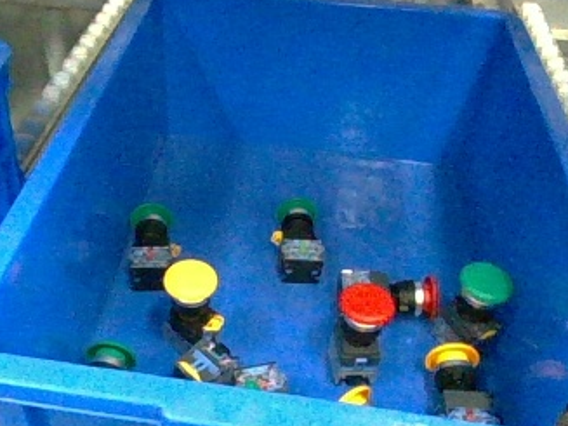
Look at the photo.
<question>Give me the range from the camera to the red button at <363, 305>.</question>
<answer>526 mm.</answer>
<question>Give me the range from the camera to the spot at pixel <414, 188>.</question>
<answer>726 mm.</answer>
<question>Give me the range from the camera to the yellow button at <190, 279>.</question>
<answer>529 mm.</answer>
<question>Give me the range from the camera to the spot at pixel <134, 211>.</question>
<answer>613 mm.</answer>
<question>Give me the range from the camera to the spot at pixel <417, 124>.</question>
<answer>733 mm.</answer>
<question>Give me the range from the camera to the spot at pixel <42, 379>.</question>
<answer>310 mm.</answer>
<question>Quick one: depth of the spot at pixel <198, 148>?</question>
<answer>752 mm.</answer>
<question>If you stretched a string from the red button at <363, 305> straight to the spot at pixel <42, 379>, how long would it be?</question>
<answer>276 mm.</answer>
